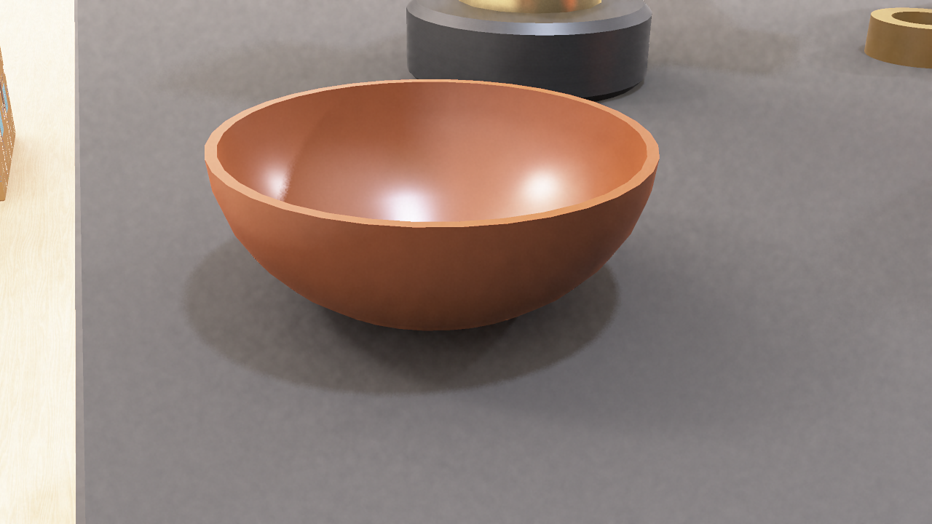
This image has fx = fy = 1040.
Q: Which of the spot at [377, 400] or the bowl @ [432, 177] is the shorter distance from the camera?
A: spot at [377, 400]
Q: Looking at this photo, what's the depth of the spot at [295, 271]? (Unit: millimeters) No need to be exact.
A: 234
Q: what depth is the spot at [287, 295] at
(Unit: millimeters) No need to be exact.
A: 278
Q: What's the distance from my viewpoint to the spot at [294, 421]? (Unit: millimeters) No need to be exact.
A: 224
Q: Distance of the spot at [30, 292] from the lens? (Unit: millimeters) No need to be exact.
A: 1818
